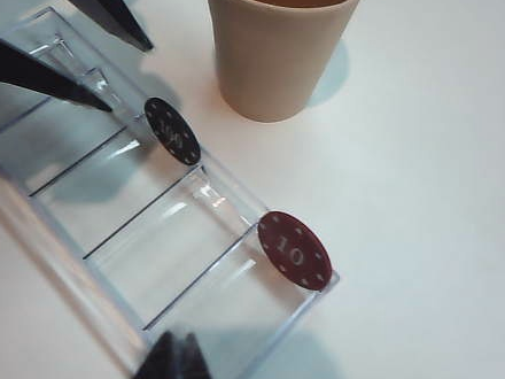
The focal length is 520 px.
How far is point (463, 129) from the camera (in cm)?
28.5
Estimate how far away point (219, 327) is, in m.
0.23
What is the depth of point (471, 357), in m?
0.22
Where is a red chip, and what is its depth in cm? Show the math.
Location: (295, 252)
Edges: (261, 217), (326, 282)
Size in pixels = √((326 - 261)² + (282 - 217)²) = 92 px
Real size ≈ 3.8 cm
Distance = focal length × real size / size in pixels = 520 × 3.8 / 92 = 21.5 cm
